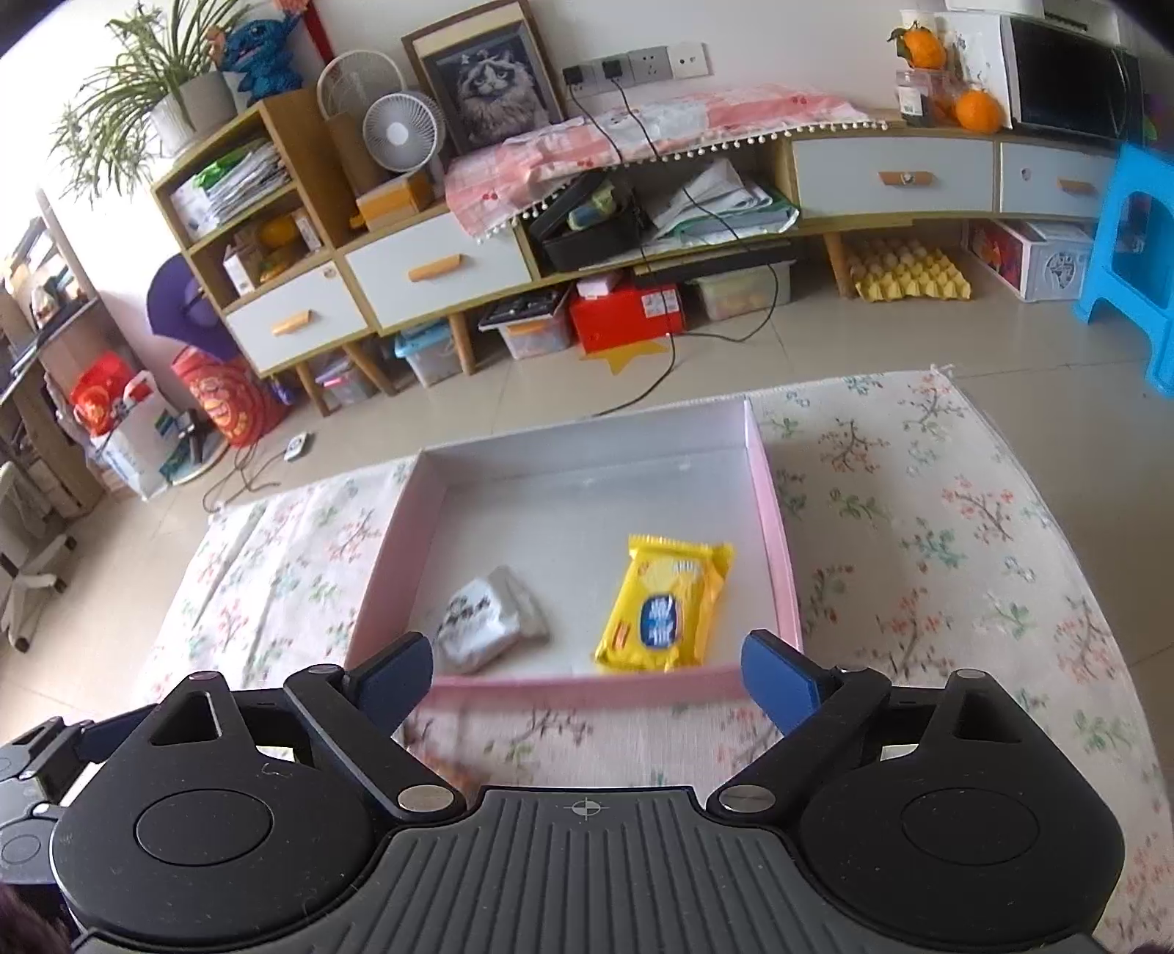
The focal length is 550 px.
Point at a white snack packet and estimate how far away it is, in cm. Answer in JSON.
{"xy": [489, 617], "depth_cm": 32.2}
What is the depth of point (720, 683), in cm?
24.9
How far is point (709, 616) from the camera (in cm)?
28.8
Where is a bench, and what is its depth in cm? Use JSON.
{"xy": [954, 529], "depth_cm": 29.1}
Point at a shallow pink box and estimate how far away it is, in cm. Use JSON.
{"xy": [775, 514], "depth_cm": 28.8}
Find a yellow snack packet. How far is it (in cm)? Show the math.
Position in the image: (665, 606)
Endpoints: (619, 591), (712, 618)
Apparent size = sqrt((712 - 619)^2 + (618 - 591)^2) = 97 px
True size ≈ 5.4 cm
Depth = focal length * true size / apparent size = 550 * 5.4 / 97 = 30.6 cm
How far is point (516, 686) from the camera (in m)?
0.262
